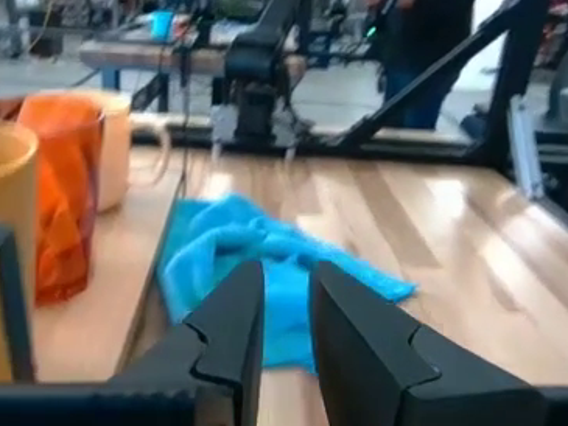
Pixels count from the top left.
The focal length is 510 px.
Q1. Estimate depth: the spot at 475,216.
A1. ~615 mm

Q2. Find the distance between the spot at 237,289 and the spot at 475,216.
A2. ~577 mm

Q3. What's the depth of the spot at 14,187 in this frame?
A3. ~189 mm

